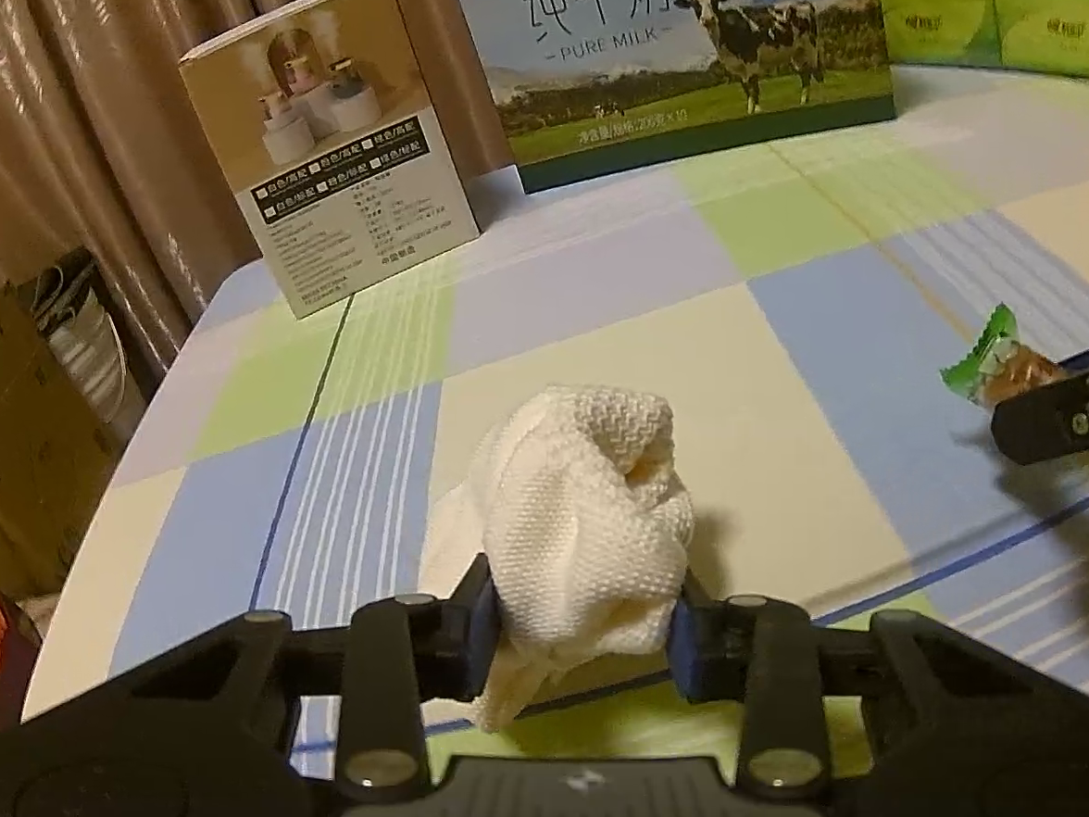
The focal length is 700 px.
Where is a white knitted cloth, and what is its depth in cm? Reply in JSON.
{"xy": [574, 501], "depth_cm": 13.6}
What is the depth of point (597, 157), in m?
0.459
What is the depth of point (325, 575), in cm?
24.0
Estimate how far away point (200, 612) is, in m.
0.239
